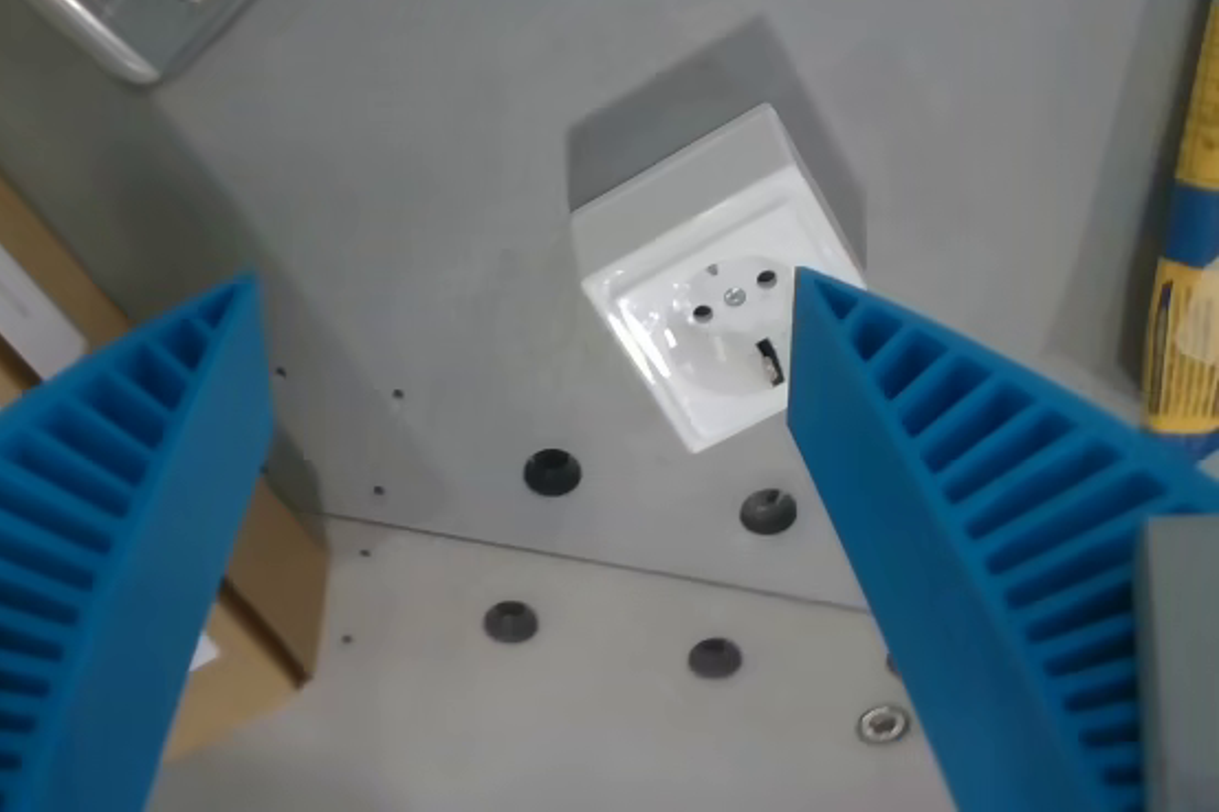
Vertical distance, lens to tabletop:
13.7 inches
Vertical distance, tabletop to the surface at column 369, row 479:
0.0 inches
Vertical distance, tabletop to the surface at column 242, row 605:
2.3 inches
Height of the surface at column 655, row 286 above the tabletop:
1.9 inches
